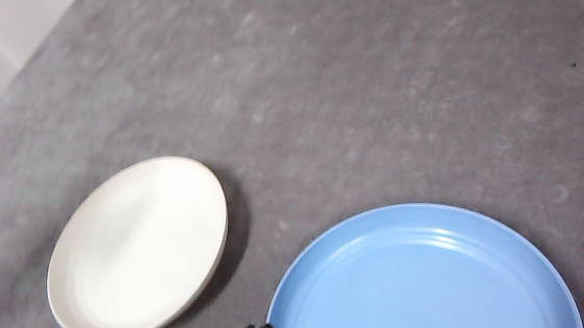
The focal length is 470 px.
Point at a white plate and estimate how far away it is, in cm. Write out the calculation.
Position in the image: (139, 249)
Endpoints: (61, 327), (214, 175)
Apparent span = √((214 - 61)² + (327 - 175)²) = 216 px
True span ≈ 19.4 cm
Depth = focal length × true span / apparent span = 470 × 19.4 / 216 = 42.2 cm
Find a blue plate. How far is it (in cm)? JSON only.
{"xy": [431, 318], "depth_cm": 32.9}
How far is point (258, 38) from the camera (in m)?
0.574
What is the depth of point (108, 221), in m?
0.509
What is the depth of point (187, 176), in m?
0.475
